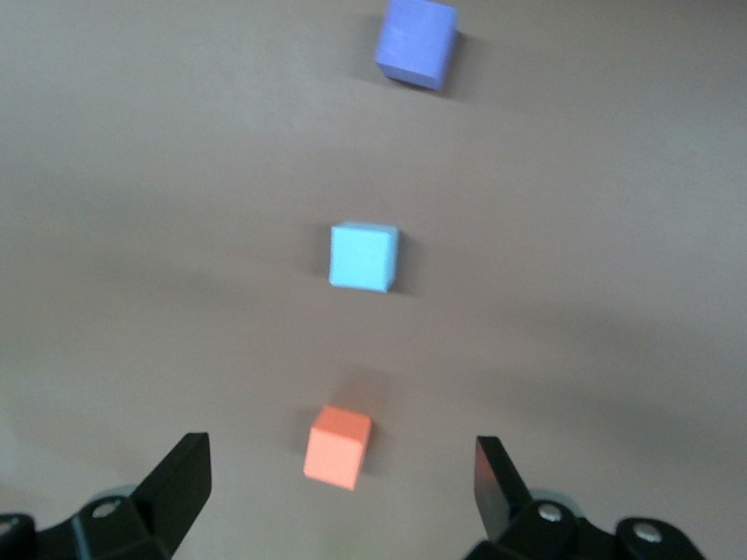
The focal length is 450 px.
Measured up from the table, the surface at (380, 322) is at 0mm.
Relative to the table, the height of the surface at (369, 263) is 66mm.
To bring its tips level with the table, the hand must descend 364mm.
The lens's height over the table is 506mm.
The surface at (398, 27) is 62mm above the table.
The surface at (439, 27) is 62mm above the table.
